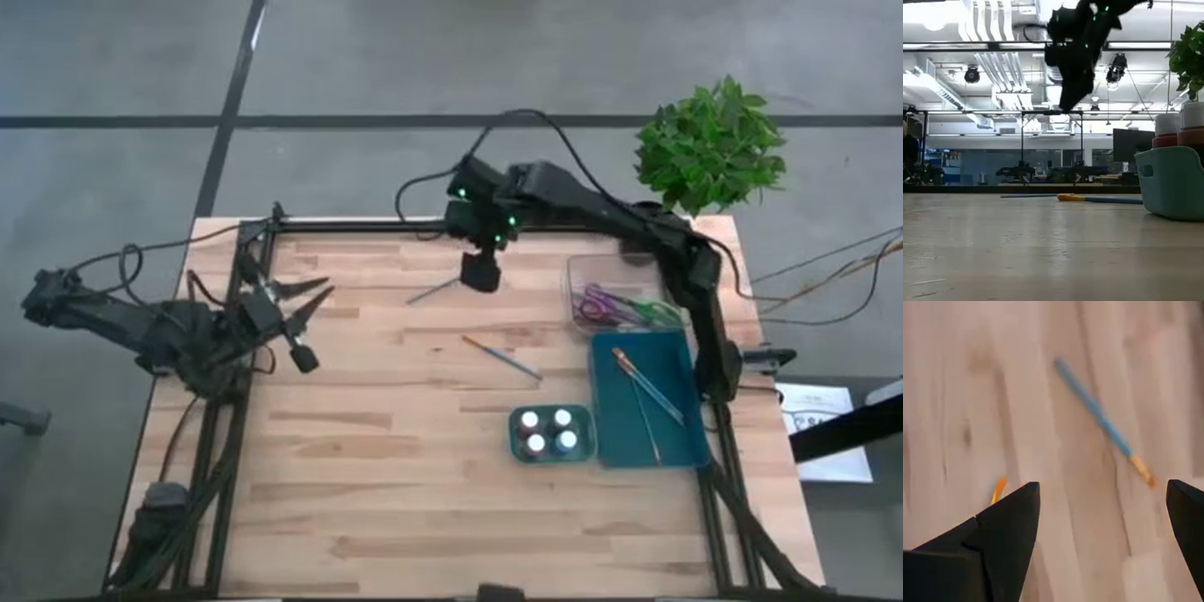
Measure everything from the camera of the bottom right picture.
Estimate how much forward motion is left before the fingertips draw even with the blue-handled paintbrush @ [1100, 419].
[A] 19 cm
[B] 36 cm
[A] 19 cm
